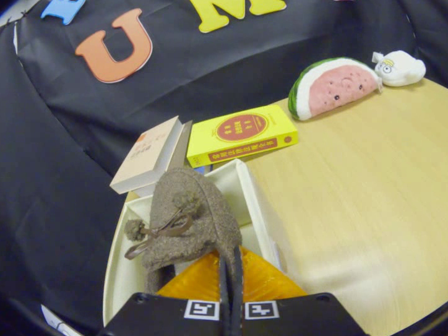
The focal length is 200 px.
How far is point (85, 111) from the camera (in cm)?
67.8
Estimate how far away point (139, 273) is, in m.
0.187
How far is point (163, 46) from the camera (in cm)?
59.2
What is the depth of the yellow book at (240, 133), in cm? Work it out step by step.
True span: about 27.1 cm
Edges: (188, 146), (292, 122)
Apparent span = sqrt((292 - 188)^2 + (146 - 122)^2) = 107 px
Distance from the camera = focal length * true span / apparent span = 200 * 27.1 / 107 = 50.7 cm
